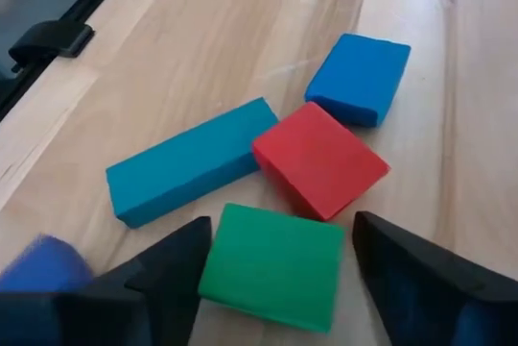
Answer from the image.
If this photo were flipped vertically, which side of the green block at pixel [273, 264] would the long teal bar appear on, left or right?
left

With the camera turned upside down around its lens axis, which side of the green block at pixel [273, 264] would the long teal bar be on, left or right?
right

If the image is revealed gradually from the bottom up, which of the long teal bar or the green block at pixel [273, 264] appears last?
the long teal bar

